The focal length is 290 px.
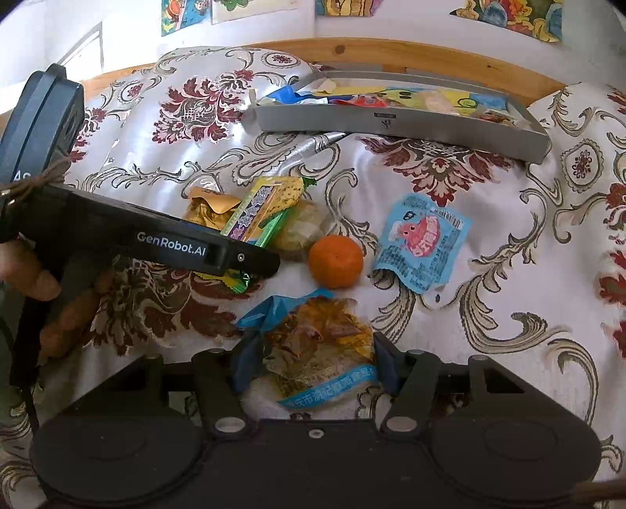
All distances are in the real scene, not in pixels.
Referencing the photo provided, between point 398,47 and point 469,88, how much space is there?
14.9cm

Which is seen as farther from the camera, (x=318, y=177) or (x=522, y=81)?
(x=522, y=81)

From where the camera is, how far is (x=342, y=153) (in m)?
0.271

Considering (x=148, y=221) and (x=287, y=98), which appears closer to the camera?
(x=148, y=221)

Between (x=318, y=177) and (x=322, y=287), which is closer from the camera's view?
(x=322, y=287)

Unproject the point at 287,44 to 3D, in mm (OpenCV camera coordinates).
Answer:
(-61, -471, 480)

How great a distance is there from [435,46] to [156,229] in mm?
548

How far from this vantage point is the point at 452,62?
0.381 m

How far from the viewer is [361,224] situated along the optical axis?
9.29 inches

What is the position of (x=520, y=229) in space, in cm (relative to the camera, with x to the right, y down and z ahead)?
(17.0, -3.3, 19.9)

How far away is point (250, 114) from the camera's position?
0.381 meters

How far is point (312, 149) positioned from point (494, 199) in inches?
7.28

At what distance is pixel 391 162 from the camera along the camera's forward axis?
26.2 cm

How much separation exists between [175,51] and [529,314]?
693mm

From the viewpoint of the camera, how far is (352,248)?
19.6 centimetres

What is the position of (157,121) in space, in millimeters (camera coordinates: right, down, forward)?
(-228, -211, 335)

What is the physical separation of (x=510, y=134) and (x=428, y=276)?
189mm

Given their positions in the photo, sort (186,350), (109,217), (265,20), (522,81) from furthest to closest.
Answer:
1. (265,20)
2. (522,81)
3. (186,350)
4. (109,217)

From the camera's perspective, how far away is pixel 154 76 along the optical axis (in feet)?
1.173

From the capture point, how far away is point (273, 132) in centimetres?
36.1

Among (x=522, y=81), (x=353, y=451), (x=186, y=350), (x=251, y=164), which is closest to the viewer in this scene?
(x=353, y=451)

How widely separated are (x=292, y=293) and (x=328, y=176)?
0.400 feet

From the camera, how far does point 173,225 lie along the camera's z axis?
4.57 inches
